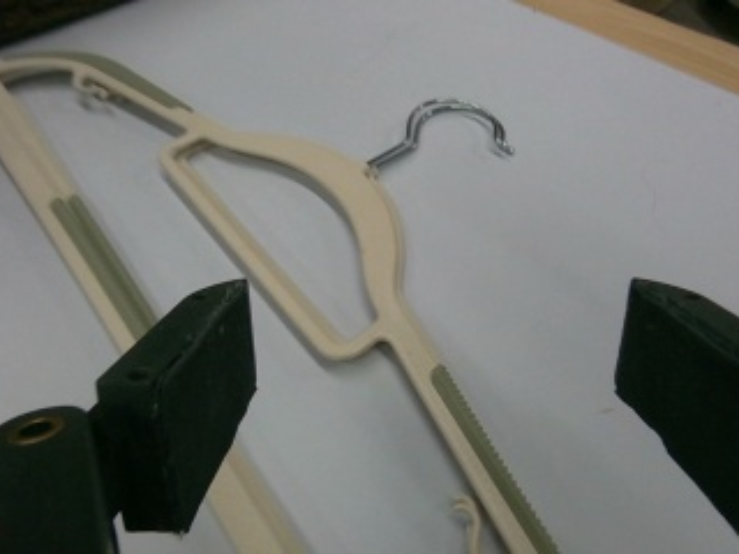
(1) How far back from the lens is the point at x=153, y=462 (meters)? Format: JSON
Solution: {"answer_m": 0.067}
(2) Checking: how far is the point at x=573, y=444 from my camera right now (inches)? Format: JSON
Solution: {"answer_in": 6.6}
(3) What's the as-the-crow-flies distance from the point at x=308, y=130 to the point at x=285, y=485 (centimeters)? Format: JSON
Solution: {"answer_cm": 18.3}
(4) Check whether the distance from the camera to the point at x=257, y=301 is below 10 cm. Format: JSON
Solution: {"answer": false}
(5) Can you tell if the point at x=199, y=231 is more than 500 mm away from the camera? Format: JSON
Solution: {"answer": false}
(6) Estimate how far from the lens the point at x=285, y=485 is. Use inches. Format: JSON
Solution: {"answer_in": 6.5}
